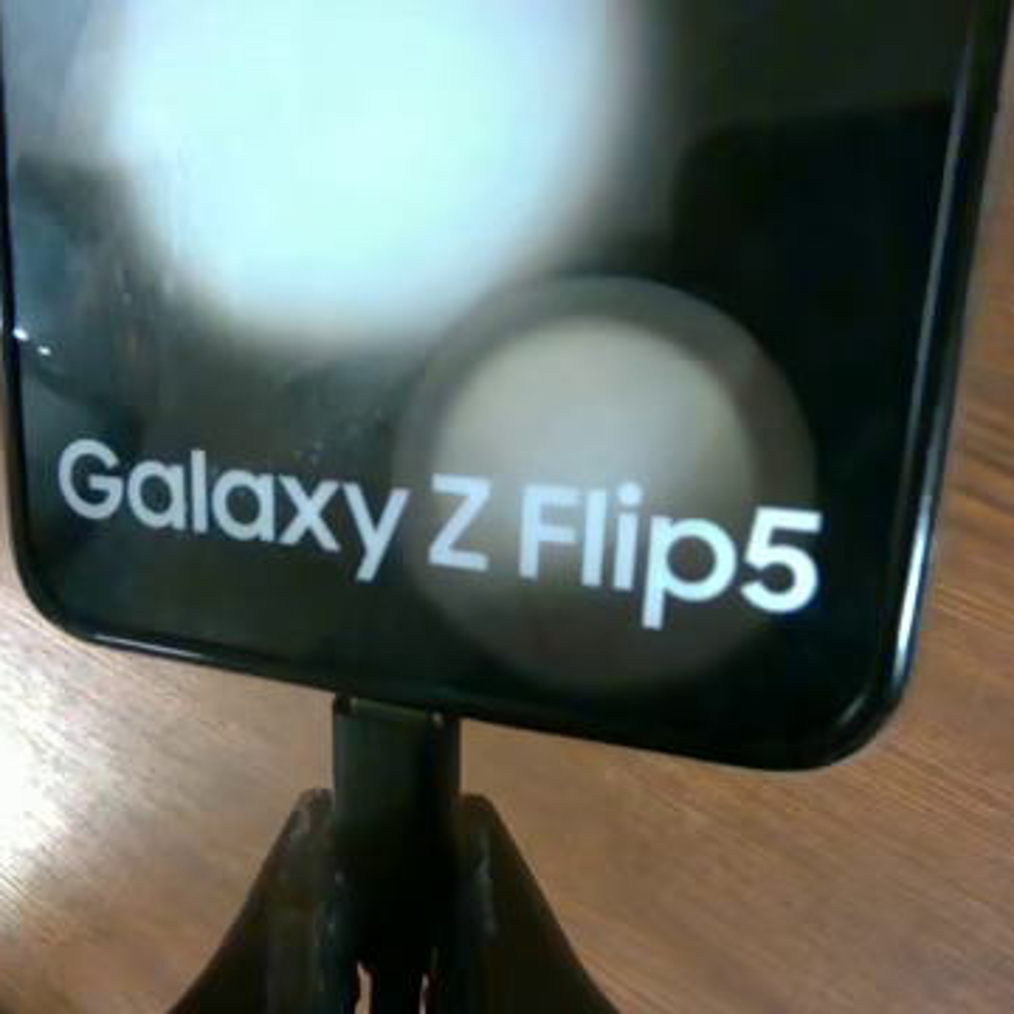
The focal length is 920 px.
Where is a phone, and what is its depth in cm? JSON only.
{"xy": [485, 271], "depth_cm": 5.8}
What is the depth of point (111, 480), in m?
0.069
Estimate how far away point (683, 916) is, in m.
0.275
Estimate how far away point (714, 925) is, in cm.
27.1
